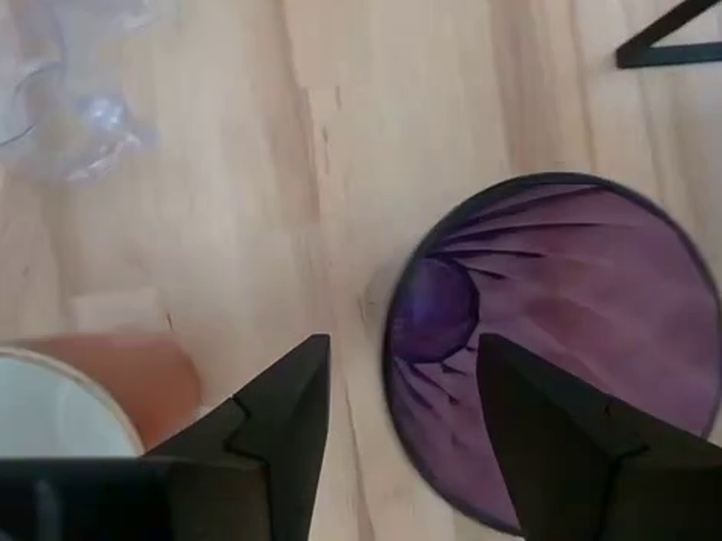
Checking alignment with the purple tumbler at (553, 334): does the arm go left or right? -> right
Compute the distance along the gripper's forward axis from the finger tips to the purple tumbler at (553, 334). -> around 0.151 meters
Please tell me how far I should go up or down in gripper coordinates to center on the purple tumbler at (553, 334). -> 0.076 meters down
